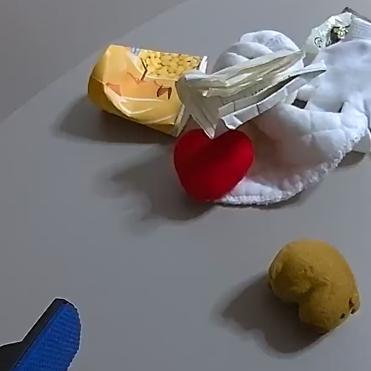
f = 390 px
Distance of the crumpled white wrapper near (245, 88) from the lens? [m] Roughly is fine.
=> It's 0.21 m away.
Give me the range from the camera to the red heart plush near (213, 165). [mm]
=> The red heart plush near (213, 165) sits about 222 mm away.
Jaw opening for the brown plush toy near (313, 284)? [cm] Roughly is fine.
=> That'd be about 5 cm.
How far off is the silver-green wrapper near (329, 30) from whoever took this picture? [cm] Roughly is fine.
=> Around 31 cm.
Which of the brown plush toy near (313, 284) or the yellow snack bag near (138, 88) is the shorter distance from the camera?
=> That's the brown plush toy.
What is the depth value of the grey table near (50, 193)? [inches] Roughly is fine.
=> Around 10 in.
